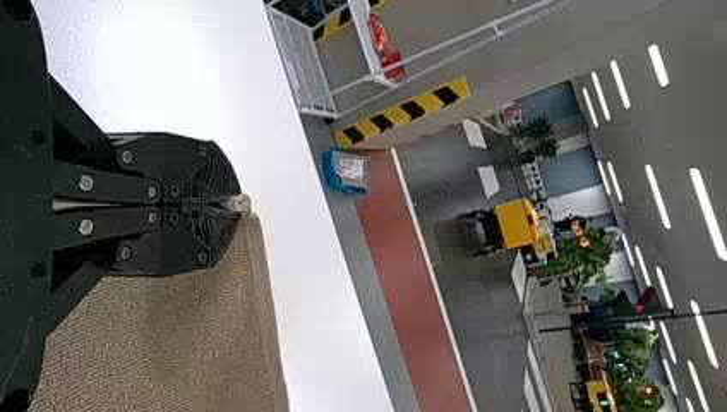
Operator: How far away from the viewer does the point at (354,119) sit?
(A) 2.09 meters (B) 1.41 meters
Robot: (A) 2.09 meters
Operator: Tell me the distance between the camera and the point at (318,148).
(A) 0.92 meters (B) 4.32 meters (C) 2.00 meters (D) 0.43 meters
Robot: (C) 2.00 meters
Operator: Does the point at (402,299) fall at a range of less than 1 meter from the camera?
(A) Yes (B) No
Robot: (B) No
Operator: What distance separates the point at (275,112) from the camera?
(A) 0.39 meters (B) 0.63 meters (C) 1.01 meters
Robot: (A) 0.39 meters
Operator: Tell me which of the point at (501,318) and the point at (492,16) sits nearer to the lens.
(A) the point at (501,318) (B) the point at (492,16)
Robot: (B) the point at (492,16)
